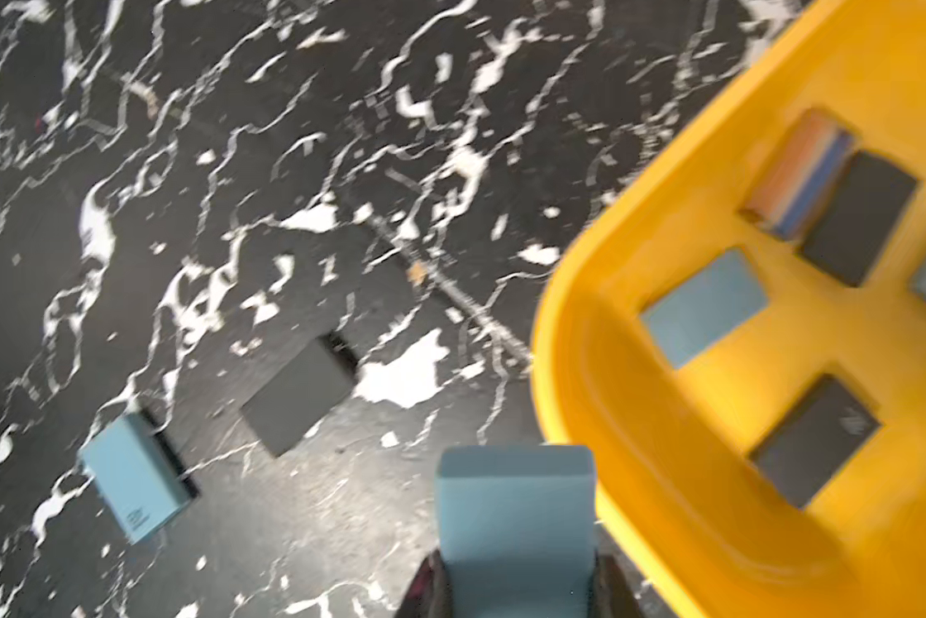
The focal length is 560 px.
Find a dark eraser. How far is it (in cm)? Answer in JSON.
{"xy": [841, 247], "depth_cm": 20.9}
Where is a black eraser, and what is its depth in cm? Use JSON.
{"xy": [830, 423], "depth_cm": 20.8}
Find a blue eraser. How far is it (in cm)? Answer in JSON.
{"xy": [141, 489], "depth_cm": 23.0}
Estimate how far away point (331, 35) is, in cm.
24.4
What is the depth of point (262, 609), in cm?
23.4
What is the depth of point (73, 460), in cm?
24.3
